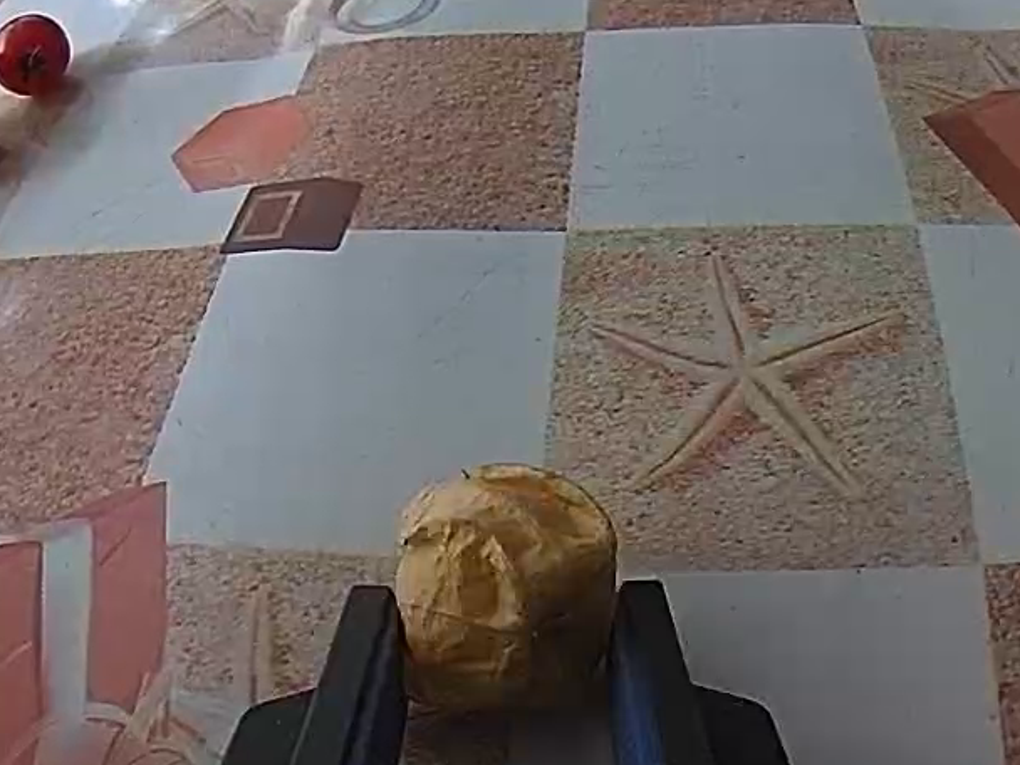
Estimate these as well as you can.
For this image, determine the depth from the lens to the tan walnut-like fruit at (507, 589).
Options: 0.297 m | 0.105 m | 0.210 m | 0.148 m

0.105 m

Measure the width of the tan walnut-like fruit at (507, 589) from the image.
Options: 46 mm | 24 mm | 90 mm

24 mm

